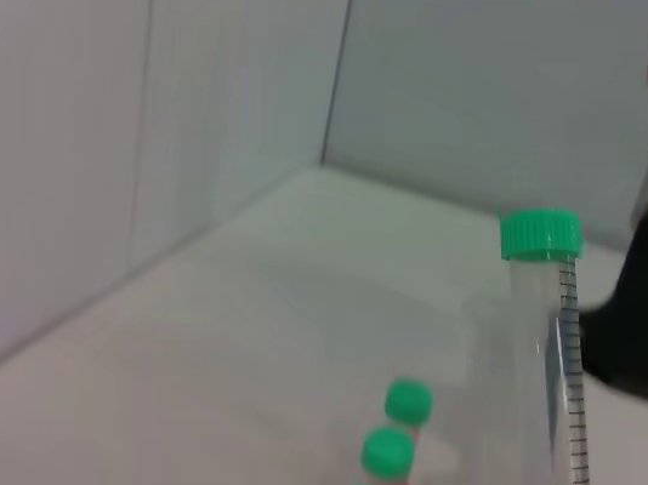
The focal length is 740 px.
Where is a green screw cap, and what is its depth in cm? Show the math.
Location: (388, 446)
Edge pixels: (363, 447), (412, 460)
Size in the image = √((412 − 363)² + (460 − 447)²) = 51 px
Physical size ≈ 2.0 cm
Distance = focal length × physical size ÷ size in the image = 740 × 2.0 ÷ 51 = 29.0 cm
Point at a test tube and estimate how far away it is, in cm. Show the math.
Location: (410, 398)
Edge pixels: (387, 392), (429, 417)
Size in the image = √((429 − 387)² + (417 − 392)²) = 49 px
Physical size ≈ 2.1 cm
Distance = focal length × physical size ÷ size in the image = 740 × 2.1 ÷ 49 = 31.7 cm
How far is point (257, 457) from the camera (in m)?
0.443
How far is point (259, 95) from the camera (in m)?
0.701
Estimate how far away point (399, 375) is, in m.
0.549
